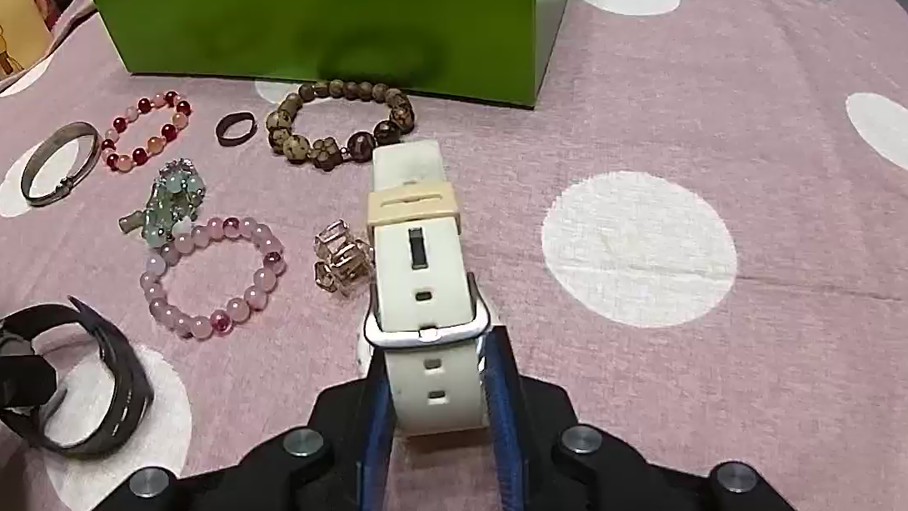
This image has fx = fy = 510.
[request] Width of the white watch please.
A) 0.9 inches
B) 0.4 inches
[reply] A) 0.9 inches
